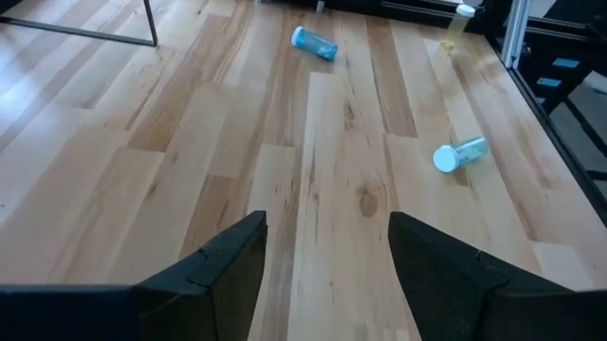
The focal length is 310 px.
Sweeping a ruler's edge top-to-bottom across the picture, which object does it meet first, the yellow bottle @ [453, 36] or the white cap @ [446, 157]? the yellow bottle
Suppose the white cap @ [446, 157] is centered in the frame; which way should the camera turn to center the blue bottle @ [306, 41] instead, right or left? left
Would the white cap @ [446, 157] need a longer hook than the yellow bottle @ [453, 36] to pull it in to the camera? no
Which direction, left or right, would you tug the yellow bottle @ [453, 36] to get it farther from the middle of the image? right
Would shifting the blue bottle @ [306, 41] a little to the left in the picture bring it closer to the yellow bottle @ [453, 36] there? no
